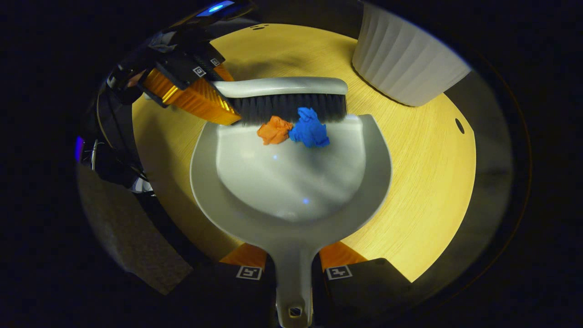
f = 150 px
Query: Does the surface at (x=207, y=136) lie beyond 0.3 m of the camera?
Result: No.
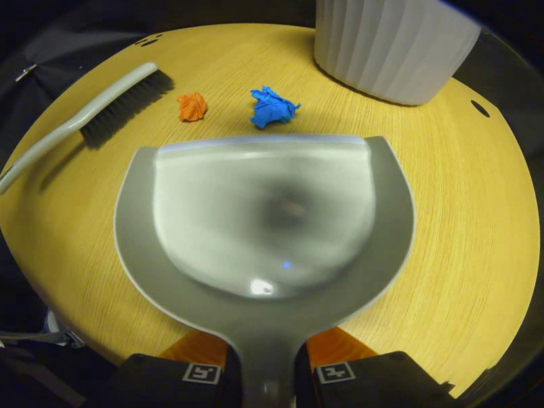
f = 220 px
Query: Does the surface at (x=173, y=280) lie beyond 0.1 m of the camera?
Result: Yes.
